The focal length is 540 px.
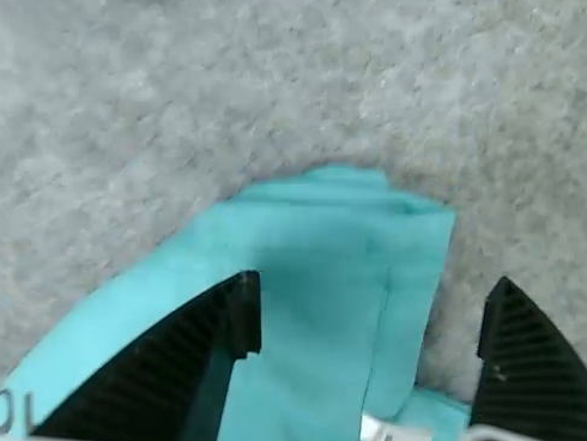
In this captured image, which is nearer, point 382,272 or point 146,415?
point 146,415

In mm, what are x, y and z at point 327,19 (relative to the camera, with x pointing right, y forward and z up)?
(8, 130, 49)

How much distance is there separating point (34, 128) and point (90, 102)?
1.7cm

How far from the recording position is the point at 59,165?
142mm

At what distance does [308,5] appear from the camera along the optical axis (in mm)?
128

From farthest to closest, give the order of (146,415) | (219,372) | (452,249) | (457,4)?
(452,249), (457,4), (219,372), (146,415)

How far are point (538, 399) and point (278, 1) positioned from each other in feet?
0.323

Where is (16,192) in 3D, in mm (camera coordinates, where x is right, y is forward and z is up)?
(-75, 145, 8)

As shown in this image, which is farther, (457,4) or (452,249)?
(452,249)

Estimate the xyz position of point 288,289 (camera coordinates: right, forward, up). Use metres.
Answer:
(-0.001, 0.146, -0.018)

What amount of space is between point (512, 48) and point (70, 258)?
0.130m

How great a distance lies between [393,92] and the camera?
0.452 feet

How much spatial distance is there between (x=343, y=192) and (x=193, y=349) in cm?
6.0

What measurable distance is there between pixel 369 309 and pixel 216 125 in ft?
0.214

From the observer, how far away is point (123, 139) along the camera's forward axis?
0.140 m

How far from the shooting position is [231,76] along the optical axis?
0.134 m

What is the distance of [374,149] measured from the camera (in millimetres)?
144

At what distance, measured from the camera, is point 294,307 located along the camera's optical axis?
14.9cm

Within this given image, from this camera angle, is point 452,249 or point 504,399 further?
point 452,249

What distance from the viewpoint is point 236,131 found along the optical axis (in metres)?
0.140

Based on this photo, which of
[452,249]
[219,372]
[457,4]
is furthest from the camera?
[452,249]

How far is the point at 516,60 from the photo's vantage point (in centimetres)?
13.6

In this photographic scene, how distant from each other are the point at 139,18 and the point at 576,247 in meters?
0.133
